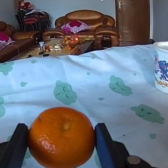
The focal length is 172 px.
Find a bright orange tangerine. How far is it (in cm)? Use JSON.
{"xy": [61, 138], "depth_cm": 10.0}
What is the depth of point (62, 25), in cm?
373.9
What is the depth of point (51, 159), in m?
0.098
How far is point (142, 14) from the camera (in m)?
3.650
